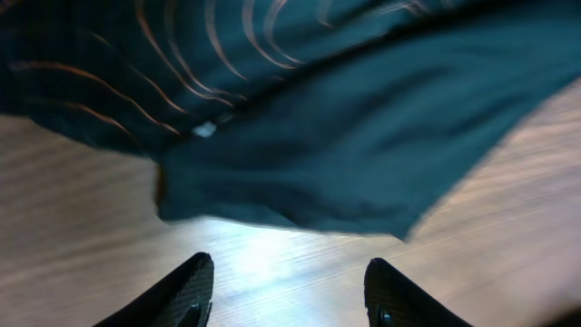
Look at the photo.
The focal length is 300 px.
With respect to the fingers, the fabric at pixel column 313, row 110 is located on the right.
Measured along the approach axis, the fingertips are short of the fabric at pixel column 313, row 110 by 2.2 in.
